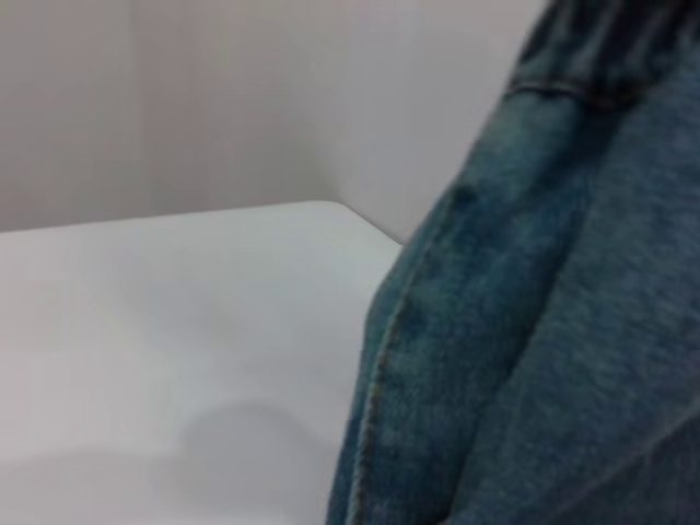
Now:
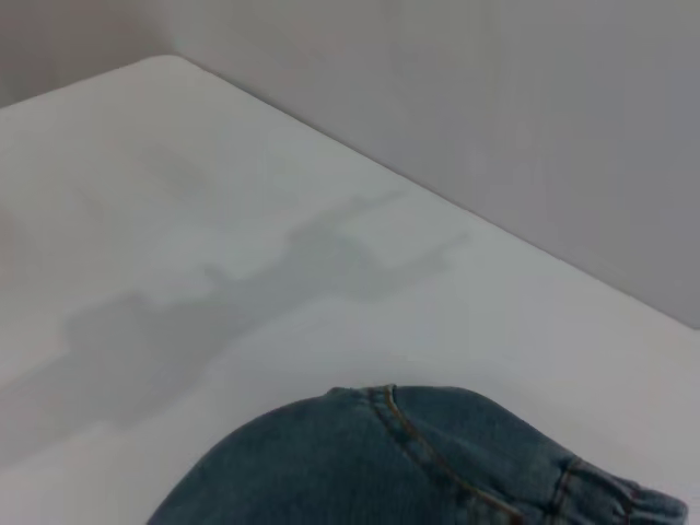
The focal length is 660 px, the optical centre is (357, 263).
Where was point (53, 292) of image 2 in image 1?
[213, 390]
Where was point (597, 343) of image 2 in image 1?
out of view
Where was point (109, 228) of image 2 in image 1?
[273, 341]
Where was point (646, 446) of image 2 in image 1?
out of view
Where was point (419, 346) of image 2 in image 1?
out of view
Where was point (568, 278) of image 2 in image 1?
out of view
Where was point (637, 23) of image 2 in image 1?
out of view
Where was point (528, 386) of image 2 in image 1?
out of view
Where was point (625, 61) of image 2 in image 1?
out of view
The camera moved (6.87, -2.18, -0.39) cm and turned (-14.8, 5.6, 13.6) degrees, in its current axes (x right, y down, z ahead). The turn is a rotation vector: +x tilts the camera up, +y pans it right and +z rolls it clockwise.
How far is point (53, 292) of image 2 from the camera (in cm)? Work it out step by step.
Match in image 1: (213, 390)
Lens distortion: small
Without the rotation = (213, 390) rotated by (14.8, -5.6, -13.6) degrees = (162, 258)
Shift in x = 162 − 53 = 109 px
Pixels from centre = 162 − 357 = -195 px
Depth = (focal length × move right − pixels from centre × move ahead) / shift = (660 × 6.87 − (-195) × (-0.39)) / 109 = (4534.2 − 76.05) / 109 = 4458.15 / 109 = 40.9 cm
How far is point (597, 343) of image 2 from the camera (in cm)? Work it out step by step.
Match in image 1: out of view, so can't triangulate
Estimated depth ≈ 35.3 cm
